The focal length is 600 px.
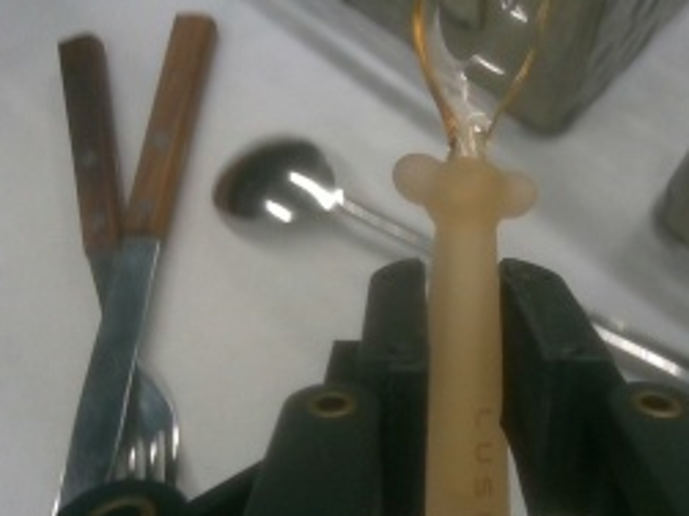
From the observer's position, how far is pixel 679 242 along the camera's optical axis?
0.19 metres

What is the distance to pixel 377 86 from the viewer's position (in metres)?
0.23

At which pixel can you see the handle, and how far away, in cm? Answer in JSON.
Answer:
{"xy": [465, 391], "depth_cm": 8.0}

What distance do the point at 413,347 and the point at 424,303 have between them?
0.01 meters

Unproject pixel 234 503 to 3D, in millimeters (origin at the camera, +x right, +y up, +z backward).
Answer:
(-11, -26, -64)

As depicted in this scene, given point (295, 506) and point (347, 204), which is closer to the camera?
point (295, 506)

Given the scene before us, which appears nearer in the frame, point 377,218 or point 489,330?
point 489,330

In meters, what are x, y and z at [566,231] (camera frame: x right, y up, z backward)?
(0.075, 0.009, -0.194)

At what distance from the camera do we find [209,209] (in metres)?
0.22

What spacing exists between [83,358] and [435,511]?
16.1 cm

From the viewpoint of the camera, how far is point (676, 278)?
0.598 feet

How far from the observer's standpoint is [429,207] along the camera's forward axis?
88 mm

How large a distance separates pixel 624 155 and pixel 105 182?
18.3 cm

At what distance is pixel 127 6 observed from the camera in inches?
10.46

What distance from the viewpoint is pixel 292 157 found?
0.21 m

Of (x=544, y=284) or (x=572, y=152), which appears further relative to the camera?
(x=572, y=152)

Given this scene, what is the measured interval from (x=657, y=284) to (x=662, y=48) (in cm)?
9.7

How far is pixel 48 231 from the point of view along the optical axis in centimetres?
22.7
